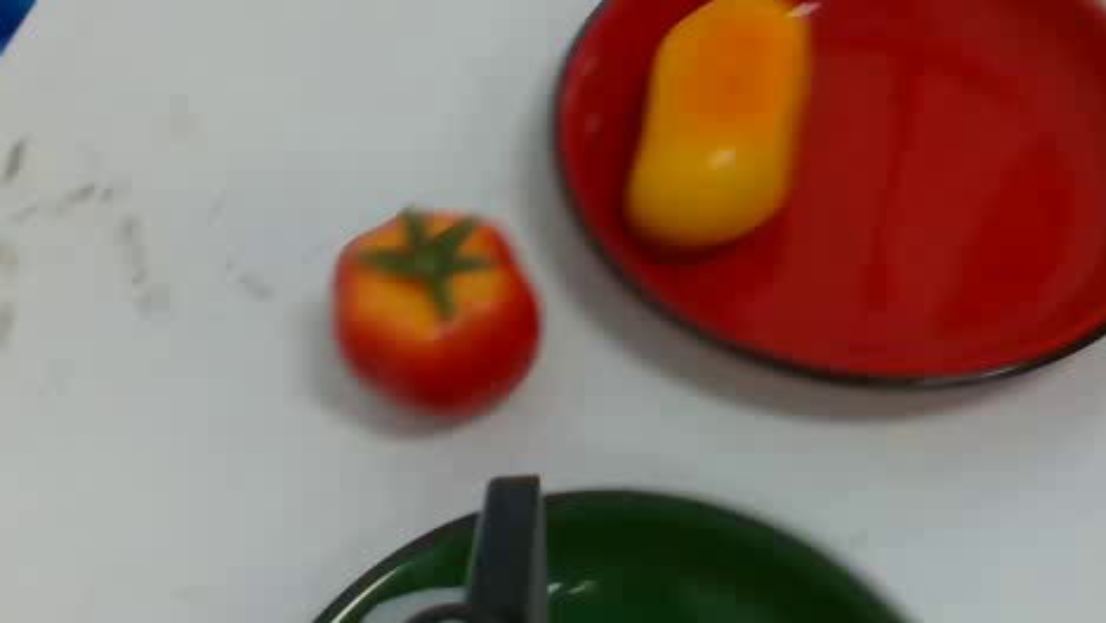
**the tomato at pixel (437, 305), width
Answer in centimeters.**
approximately 6.6 centimeters

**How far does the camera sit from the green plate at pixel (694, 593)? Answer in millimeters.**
approximately 443 millimeters

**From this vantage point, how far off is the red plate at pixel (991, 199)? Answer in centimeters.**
approximately 54.4 centimeters

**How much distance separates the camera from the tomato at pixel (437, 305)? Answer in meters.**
approximately 0.457 meters

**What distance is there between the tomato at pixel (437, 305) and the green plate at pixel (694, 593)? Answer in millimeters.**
approximately 122 millimeters

